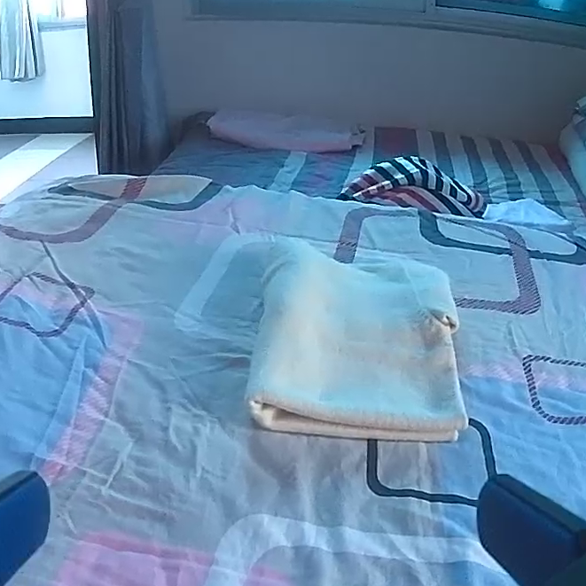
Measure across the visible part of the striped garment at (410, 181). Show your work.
Actual size ≈ 26.4 cm
Edge pixels: (360, 175), (476, 191)
Size in the image = √((476 − 360)² + (191 − 175)²) = 117 px
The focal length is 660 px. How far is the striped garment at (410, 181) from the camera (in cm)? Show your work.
Depth = focal length × actual size ÷ size in the image = 660 × 26.4 ÷ 117 = 148.9 cm
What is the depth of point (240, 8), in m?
2.204
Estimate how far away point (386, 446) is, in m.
0.499
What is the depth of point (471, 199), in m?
1.380
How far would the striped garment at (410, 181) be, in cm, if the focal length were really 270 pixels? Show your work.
Depth = focal length × actual size ÷ size in the image = 270 × 26.4 ÷ 117 = 60.9 cm
